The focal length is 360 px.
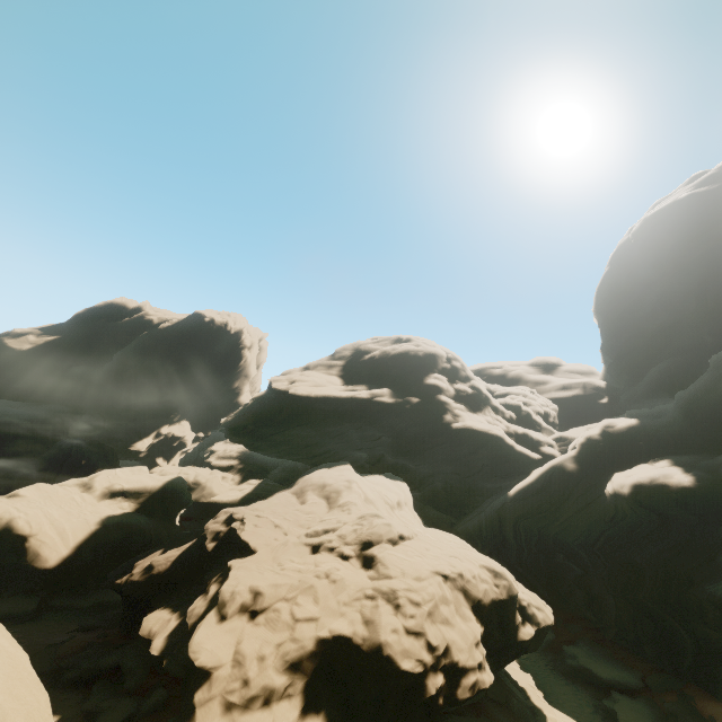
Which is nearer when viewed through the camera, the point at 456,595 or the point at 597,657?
the point at 456,595

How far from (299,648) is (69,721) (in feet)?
28.4

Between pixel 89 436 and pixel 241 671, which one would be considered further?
pixel 89 436

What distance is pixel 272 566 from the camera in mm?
15750

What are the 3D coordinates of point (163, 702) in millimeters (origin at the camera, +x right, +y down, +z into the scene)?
(-6928, 11942, 12633)

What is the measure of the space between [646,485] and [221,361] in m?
59.2

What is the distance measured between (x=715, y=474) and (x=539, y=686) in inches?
660

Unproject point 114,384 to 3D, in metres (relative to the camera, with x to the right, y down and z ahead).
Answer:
(-38.30, 3.59, 56.09)

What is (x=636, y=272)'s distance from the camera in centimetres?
5656

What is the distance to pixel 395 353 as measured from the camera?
40.8m

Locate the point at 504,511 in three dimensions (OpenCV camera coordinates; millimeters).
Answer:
(13136, 13754, 32969)

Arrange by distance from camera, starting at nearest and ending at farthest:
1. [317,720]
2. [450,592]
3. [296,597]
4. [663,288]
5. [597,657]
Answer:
[317,720] < [296,597] < [450,592] < [597,657] < [663,288]

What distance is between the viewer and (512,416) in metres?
46.7

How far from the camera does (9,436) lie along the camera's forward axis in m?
43.9

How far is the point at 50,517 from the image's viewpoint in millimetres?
25812

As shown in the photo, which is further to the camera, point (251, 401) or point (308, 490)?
point (251, 401)

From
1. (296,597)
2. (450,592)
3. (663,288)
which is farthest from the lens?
(663,288)

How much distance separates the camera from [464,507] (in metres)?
42.3

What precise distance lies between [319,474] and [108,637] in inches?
521

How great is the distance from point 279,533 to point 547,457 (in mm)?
34990

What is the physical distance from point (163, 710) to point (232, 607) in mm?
3687

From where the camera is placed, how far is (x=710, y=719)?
1781 cm

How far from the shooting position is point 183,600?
15.9 m
